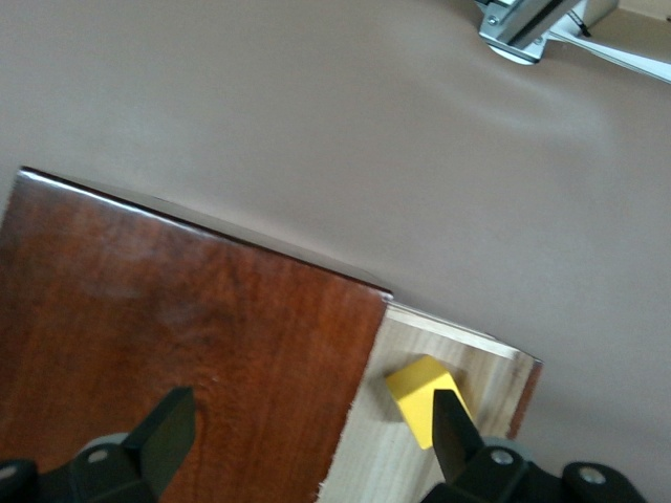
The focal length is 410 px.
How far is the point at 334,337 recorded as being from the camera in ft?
0.917

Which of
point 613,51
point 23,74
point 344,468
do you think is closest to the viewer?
point 344,468

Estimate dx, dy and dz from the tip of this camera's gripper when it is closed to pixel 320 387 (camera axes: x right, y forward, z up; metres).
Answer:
(-0.002, 0.116, -0.029)

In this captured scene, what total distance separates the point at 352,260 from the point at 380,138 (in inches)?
5.85

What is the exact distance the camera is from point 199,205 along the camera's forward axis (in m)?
0.472

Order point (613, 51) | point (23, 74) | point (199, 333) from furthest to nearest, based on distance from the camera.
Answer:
1. point (613, 51)
2. point (23, 74)
3. point (199, 333)

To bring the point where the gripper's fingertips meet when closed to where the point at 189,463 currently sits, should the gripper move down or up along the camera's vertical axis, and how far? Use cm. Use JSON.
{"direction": "down", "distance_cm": 8.0}

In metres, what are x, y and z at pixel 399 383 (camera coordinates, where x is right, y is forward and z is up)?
(0.053, 0.352, -0.110)

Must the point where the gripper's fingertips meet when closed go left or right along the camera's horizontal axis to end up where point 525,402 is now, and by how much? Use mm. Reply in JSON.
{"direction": "right", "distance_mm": 157}

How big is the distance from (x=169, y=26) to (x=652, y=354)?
0.719 metres

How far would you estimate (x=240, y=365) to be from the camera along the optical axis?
27.5 centimetres

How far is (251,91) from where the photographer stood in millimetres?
471

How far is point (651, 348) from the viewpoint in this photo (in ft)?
1.711

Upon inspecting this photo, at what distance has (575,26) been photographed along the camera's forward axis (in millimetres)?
476

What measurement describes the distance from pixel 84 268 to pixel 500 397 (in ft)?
1.076

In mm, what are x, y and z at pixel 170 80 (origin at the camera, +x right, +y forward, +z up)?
(-194, 464, 202)

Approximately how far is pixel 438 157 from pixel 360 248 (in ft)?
0.477

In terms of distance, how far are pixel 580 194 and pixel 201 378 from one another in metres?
0.485

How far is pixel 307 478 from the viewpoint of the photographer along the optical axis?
28.4 cm

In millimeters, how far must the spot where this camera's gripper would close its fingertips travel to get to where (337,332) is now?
116

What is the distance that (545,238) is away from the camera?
504 millimetres

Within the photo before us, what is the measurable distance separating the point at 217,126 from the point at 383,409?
357 mm

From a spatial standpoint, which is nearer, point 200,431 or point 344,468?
point 200,431

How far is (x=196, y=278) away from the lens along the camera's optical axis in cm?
27.0

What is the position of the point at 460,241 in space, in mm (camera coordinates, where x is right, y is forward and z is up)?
(149, 497, 18)

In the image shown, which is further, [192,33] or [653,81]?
[653,81]
